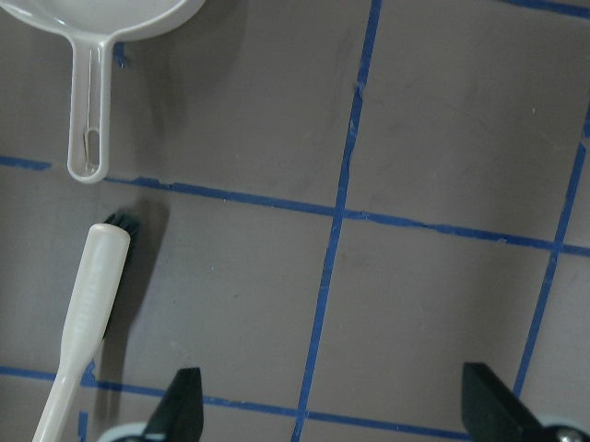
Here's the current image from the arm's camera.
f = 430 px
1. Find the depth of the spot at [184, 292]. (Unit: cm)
48.0 centimetres, roughly.
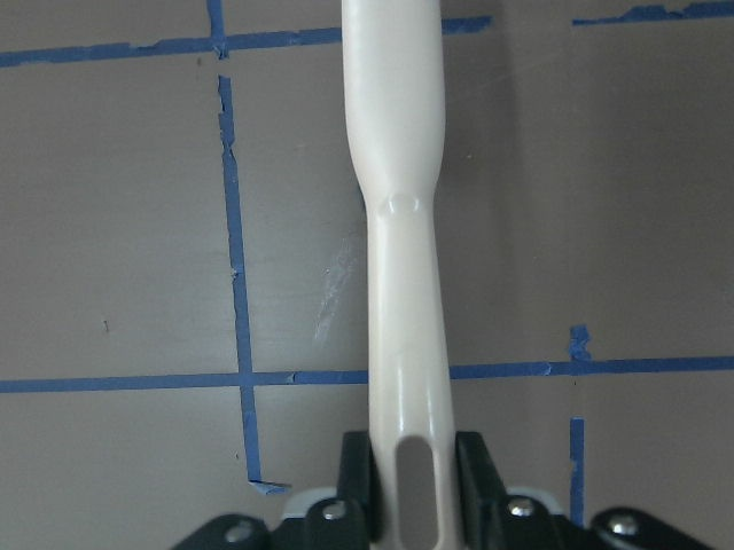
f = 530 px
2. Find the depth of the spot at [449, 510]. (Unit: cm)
14.5 centimetres, roughly.
